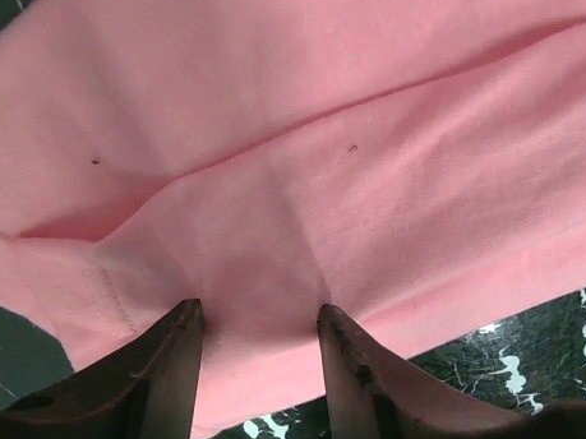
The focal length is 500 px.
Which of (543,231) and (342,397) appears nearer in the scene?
(342,397)

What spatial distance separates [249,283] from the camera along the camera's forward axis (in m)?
0.15

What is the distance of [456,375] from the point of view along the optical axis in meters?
0.20

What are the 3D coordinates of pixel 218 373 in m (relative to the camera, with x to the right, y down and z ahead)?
(-0.025, 0.051, 0.162)

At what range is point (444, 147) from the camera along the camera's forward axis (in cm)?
12.8

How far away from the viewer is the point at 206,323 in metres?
0.15

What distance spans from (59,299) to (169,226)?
0.05m

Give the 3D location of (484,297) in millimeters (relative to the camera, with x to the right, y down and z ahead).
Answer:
(60, 25, 157)

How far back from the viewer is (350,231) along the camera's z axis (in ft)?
0.45

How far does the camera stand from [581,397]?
0.22 metres

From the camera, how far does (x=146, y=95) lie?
0.391ft

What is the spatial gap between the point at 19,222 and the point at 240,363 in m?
0.08

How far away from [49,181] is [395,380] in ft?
0.34

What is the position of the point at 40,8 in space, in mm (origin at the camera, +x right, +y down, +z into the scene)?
(-55, -46, 108)

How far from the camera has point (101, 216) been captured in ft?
0.45

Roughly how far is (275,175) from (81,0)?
0.06 metres

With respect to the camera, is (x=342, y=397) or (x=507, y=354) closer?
(x=342, y=397)

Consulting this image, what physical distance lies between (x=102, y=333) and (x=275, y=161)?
0.271 ft

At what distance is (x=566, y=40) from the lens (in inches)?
4.67

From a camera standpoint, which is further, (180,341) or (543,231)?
(543,231)

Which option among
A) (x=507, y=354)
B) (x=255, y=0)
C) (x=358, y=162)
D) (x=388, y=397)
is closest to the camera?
(x=388, y=397)

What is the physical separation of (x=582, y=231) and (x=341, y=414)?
0.287 feet

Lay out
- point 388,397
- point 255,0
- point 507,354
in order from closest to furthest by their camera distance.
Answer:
point 388,397
point 255,0
point 507,354
